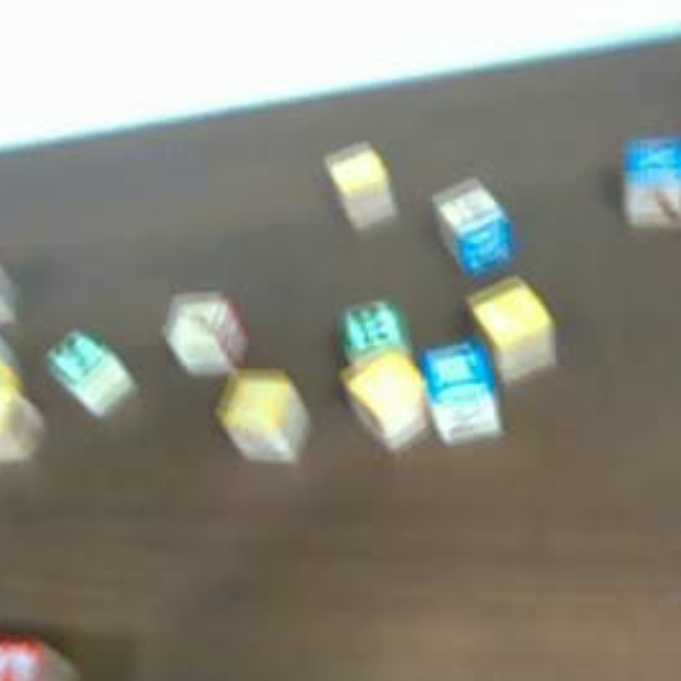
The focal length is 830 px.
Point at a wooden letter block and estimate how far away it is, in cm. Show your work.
Position in the image: (259, 413)
Endpoints: (218, 411), (307, 420)
Size in the image = √((307 - 218)² + (420 - 411)²) = 89 px
Actual size ≈ 4.7 cm
Depth = focal length × actual size / size in the image = 830 × 4.7 / 89 = 43.8 cm
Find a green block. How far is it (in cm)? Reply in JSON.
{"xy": [372, 323], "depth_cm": 44.9}
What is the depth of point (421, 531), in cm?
39.5
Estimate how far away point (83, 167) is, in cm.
68.3
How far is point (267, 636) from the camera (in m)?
0.38
